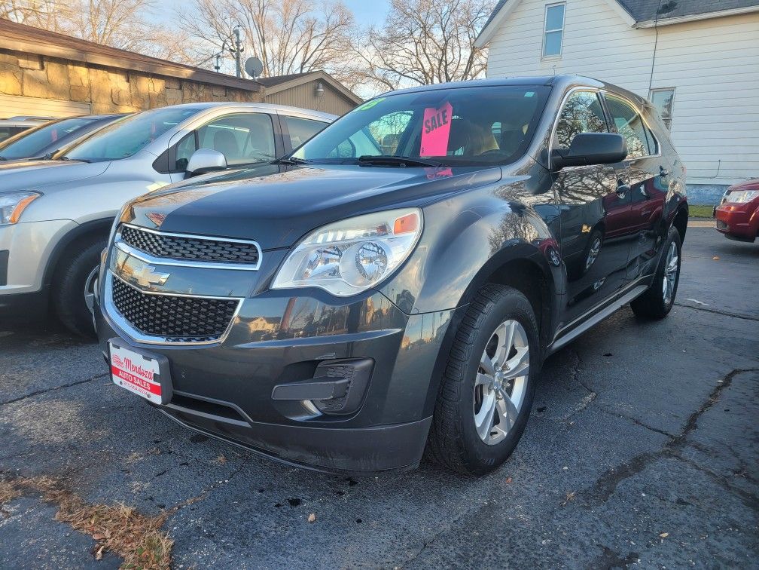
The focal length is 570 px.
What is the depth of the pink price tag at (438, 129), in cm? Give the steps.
Opposite edges: (445, 102), (439, 157)
Real size: about 29.5 cm
Apparent size = sqrt((445 - 439)^2 + (157 - 102)^2) = 55 px
Distance = focal length * real size / apparent size = 570 * 29.5 / 55 = 305.7 cm
